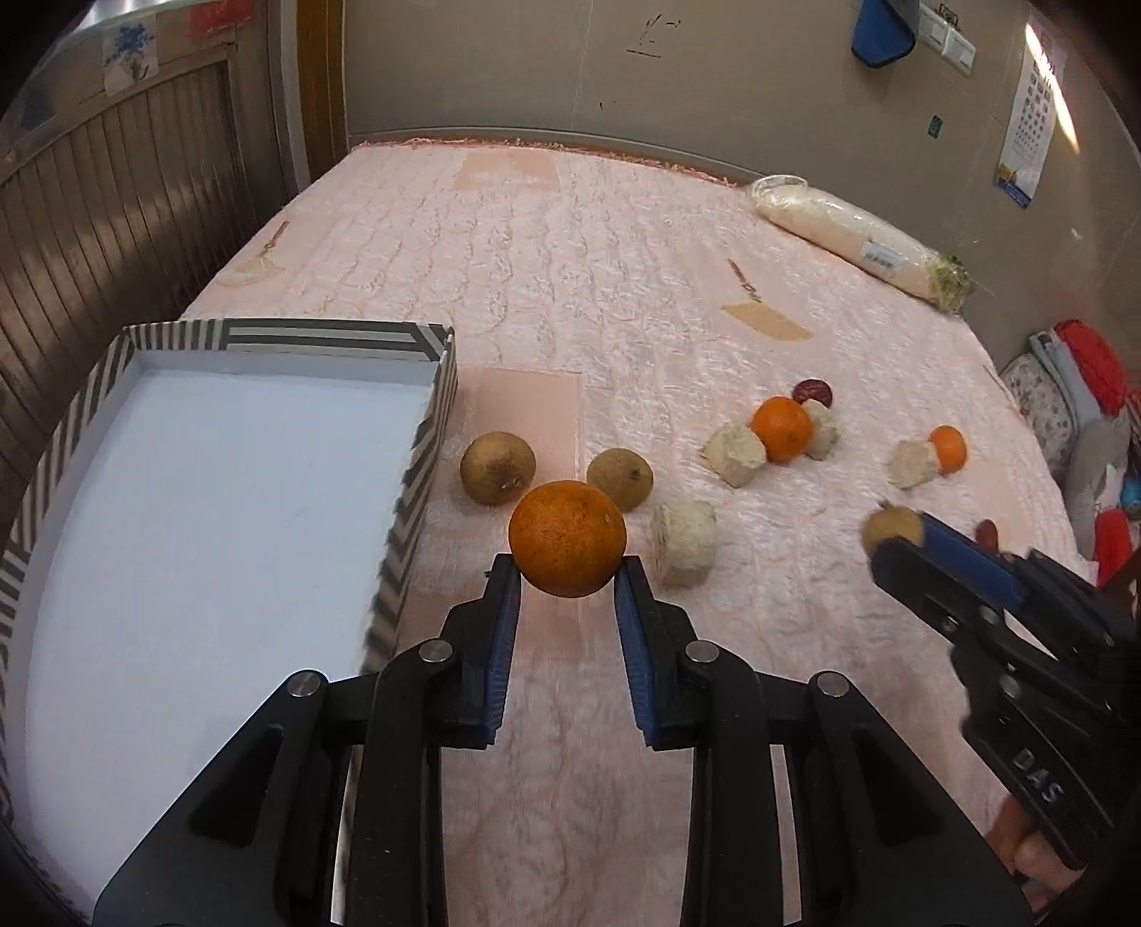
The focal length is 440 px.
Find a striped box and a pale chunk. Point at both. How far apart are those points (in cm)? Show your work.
Striped box: at (428, 399), depth ~ 15.1 cm
Pale chunk: at (683, 543), depth ~ 14.4 cm
Difference across the image ~ 10.2 cm
Depth difference = 15.1 - 14.4 = 0.7 cm
Straight-line distance = sqrt(difference across the image**2 + depth difference**2) = sqrt(10.2**2 + 0.7**2) = 10.2 cm
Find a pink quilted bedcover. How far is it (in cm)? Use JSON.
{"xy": [570, 250], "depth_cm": 29.1}
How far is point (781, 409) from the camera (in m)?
0.194
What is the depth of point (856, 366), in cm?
27.3
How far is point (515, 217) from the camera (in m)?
0.315
